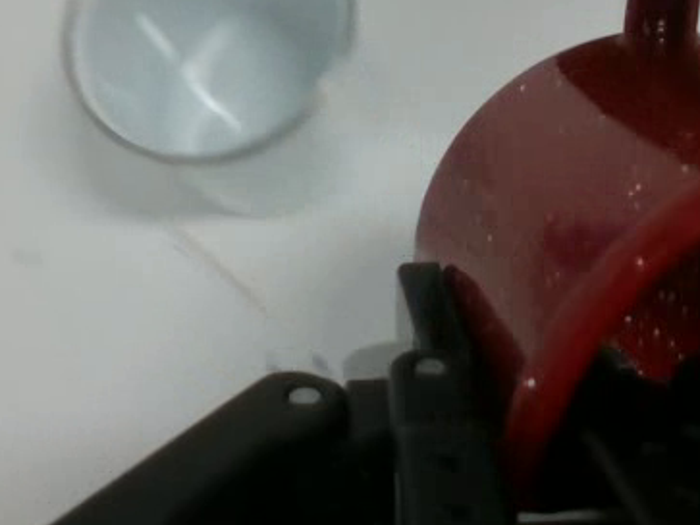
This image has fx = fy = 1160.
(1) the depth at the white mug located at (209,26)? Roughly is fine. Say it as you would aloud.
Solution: Forty-one centimetres.
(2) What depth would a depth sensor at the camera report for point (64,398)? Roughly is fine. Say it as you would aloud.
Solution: Forty-one centimetres.
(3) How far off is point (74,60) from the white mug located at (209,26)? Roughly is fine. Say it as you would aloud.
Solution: Nine centimetres.
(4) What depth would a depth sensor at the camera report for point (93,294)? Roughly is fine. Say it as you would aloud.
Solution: Forty-one centimetres.
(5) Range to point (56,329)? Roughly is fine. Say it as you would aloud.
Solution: Forty-one centimetres.
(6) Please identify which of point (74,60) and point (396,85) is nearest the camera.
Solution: Point (74,60).
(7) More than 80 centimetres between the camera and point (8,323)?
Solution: Nope.
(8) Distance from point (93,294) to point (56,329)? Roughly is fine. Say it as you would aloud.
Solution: Two centimetres.
